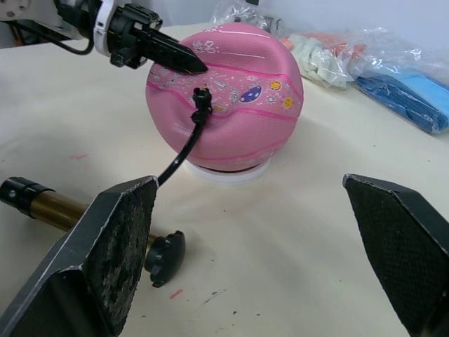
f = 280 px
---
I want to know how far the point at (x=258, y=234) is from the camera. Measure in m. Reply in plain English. The distance between the camera and the point at (x=258, y=234) comes out to 0.265 m.
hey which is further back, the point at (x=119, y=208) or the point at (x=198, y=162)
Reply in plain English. Looking at the point at (x=119, y=208) and the point at (x=198, y=162), the one further back is the point at (x=198, y=162).
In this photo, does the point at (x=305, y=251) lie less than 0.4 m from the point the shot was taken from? Yes.
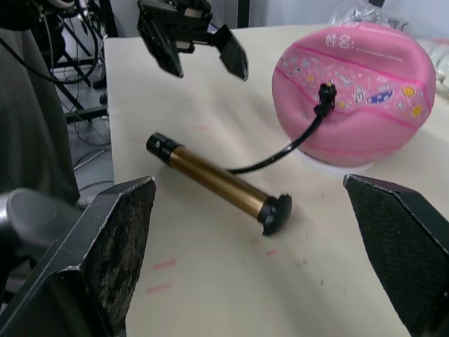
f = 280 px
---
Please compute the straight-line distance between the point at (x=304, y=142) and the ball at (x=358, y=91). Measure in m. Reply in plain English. The vector from the point at (x=304, y=142) to the ball at (x=358, y=91) has a length of 0.075 m.
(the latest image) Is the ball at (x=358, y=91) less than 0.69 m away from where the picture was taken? Yes.
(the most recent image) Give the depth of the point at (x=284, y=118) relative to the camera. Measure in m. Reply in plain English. The camera is separated from the point at (x=284, y=118) by 0.327 m.
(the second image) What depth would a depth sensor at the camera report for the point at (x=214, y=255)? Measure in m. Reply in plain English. The point at (x=214, y=255) appears at a camera distance of 0.247 m.
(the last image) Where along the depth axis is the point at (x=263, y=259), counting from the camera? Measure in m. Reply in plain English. The distance between the camera and the point at (x=263, y=259) comes out to 0.245 m.
